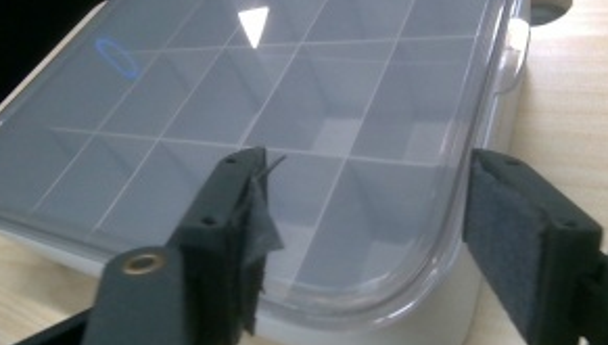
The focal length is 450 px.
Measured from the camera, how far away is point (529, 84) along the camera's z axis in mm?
277

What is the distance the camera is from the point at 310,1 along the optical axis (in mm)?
277

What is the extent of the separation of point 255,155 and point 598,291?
0.069 metres

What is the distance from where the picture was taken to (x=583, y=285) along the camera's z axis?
70mm

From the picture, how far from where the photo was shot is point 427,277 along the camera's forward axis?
0.456 feet

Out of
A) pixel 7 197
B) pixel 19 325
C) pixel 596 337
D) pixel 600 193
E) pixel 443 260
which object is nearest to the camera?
pixel 596 337

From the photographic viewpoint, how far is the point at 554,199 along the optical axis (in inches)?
3.03

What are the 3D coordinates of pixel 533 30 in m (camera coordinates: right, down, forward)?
(0.160, -0.099, 0.304)

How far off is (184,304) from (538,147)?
0.784 ft

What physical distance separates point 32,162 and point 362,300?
9.08 inches

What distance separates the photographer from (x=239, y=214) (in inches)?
3.13

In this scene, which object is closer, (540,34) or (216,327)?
(216,327)

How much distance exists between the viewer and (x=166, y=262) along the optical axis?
0.069m

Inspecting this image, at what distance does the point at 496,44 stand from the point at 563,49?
0.450 feet

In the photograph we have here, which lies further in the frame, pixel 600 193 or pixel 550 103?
pixel 550 103

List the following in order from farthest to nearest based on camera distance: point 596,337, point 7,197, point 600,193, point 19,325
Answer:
point 19,325
point 7,197
point 600,193
point 596,337

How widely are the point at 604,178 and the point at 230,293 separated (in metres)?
0.221

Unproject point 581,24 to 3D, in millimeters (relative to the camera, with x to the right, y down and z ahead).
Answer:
(185, -99, 289)

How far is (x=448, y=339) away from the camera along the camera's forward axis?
0.604 feet

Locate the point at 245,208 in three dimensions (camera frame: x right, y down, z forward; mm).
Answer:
(-10, 6, 83)

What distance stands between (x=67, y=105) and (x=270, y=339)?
20.4 cm

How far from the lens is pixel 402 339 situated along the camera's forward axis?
0.164m

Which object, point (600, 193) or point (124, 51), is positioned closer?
point (600, 193)
